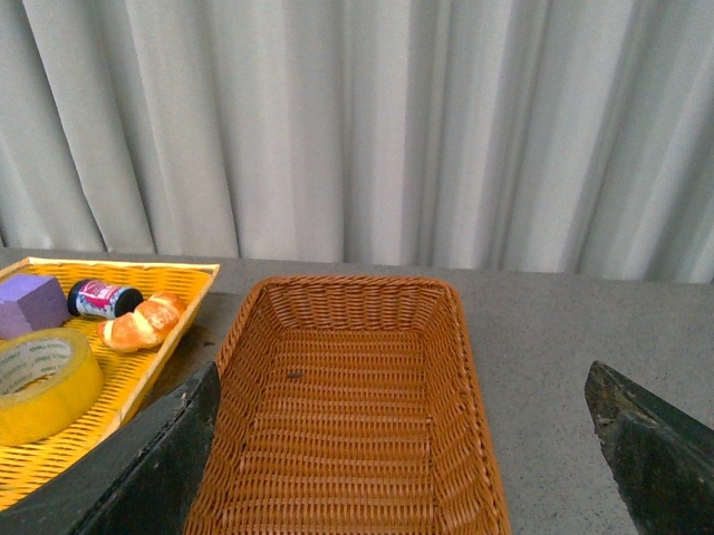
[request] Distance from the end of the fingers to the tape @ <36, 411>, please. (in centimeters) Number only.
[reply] 43.4
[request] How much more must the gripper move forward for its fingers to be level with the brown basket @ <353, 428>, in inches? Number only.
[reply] 8.3
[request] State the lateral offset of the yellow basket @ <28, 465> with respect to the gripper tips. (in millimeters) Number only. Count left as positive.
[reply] 299
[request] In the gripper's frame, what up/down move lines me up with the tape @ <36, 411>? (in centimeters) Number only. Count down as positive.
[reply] 23.8
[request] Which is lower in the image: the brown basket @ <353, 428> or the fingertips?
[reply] the brown basket @ <353, 428>
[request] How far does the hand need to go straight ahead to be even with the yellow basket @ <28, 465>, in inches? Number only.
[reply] 6.9
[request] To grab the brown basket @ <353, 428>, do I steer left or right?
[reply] left
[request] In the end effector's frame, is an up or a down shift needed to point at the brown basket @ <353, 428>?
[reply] down
